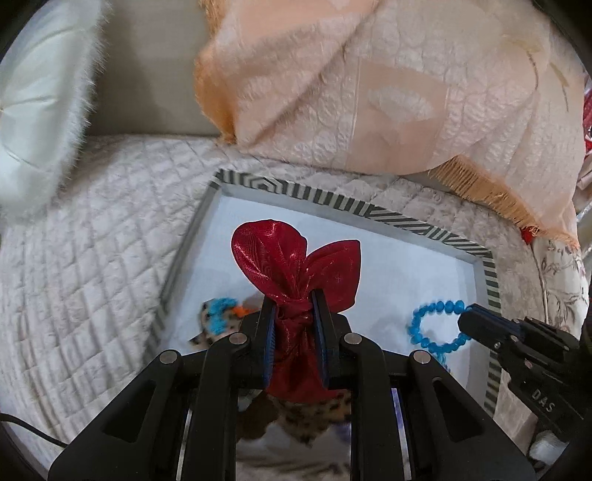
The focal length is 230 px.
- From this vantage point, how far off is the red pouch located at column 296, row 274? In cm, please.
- The red pouch located at column 296, row 274 sits about 12.1 cm away.
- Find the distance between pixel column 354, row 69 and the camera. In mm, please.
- About 178 mm.
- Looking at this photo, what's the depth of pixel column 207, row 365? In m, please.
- Roughly 0.063 m from the viewpoint.
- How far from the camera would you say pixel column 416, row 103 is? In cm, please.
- Maybe 18.0 cm.
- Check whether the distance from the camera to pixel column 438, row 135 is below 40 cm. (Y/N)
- Y
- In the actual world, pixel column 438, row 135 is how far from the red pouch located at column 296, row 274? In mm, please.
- That's roughly 221 mm.
